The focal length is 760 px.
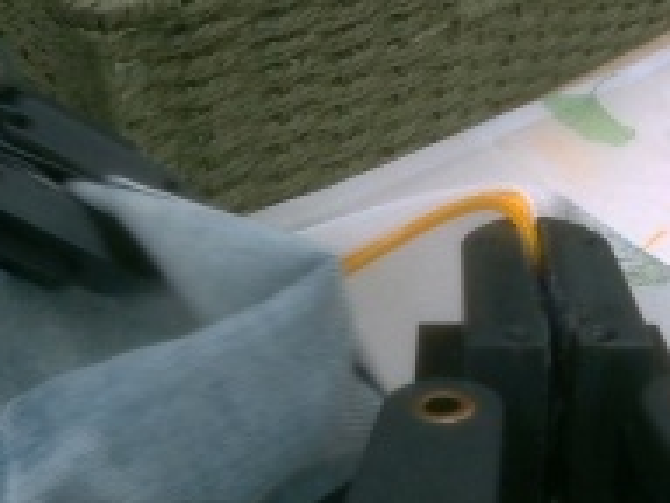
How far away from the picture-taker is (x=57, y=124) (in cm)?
14.0

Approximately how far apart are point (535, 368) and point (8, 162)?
10.5cm

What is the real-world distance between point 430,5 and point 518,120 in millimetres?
99

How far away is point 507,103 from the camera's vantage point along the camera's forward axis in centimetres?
36.6

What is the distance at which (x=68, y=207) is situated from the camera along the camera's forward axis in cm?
13.4

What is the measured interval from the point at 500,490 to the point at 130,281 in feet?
0.330

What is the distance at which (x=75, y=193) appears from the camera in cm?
13.6

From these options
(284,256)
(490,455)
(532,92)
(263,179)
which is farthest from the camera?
(532,92)

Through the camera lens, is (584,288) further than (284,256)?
No

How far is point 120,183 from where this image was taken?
14.3cm

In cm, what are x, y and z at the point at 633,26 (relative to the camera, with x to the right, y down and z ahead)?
(16.4, -12.4, 39.4)

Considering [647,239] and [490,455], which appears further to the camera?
[647,239]

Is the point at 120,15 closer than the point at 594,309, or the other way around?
the point at 594,309

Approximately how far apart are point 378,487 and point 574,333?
3.0 cm

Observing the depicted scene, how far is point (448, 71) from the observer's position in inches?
12.53

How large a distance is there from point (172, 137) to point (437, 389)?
0.196 meters

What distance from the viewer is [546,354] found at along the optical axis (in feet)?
0.251

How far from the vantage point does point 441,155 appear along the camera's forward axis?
345 mm

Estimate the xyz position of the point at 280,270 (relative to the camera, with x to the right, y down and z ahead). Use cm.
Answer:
(-0.9, 0.3, 13.8)

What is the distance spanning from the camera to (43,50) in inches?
10.09

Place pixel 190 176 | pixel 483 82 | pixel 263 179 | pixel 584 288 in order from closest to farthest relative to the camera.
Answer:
1. pixel 584 288
2. pixel 190 176
3. pixel 263 179
4. pixel 483 82

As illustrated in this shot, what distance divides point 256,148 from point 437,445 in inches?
8.74

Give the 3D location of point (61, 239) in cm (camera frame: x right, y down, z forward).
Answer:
(-4.3, -0.2, 13.0)
